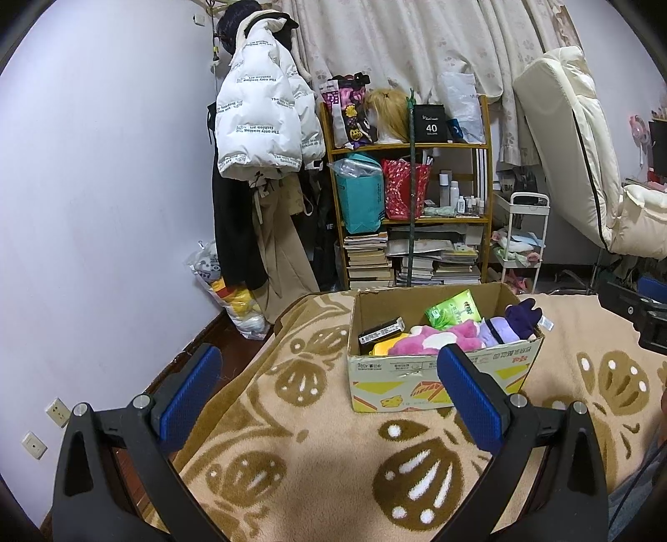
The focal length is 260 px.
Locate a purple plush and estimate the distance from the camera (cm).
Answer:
[510, 323], 25.7 cm

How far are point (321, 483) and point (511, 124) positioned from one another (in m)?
1.420

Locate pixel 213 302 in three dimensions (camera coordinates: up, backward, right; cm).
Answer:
(-15.5, -119.0, -58.4)

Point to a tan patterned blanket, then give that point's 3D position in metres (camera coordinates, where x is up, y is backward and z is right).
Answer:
(300, 450), at (-0.234, -0.278, -0.038)

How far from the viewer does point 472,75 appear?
2.428ft

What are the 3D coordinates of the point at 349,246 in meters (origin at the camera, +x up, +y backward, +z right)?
(0.111, -1.133, 0.088)

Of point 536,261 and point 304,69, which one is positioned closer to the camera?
point 536,261

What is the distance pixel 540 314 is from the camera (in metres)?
0.236

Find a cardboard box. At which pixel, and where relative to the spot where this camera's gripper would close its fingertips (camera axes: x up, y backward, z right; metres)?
(421, 385), offset (-0.098, -0.136, 0.107)

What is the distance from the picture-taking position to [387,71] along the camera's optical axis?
941mm

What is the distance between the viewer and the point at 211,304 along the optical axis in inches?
46.41

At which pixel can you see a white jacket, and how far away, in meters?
(261, 124), 0.671 meters

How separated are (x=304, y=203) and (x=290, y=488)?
3.617 ft

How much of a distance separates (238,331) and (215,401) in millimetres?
889

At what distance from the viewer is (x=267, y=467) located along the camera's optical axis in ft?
0.842

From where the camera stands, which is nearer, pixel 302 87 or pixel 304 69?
pixel 302 87

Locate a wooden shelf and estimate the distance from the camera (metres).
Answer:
(445,220), 1.012 metres

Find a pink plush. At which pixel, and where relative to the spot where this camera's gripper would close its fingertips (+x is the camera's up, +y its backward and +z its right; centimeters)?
(433, 338), offset (-4.6, -15.8, 12.6)

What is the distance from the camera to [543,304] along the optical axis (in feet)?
1.412

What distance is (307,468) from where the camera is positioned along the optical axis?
24.8 cm

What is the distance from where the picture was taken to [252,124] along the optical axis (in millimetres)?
659

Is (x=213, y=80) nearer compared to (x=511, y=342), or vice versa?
(x=511, y=342)

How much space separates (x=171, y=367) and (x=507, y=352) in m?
1.182
